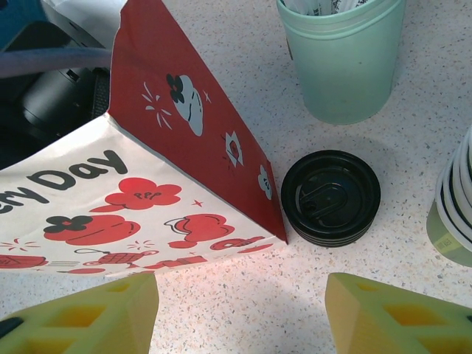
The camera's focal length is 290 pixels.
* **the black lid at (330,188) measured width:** 8.9 centimetres
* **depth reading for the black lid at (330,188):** 28.9 centimetres
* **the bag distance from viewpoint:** 14.8 centimetres
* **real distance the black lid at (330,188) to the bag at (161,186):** 19.3 centimetres
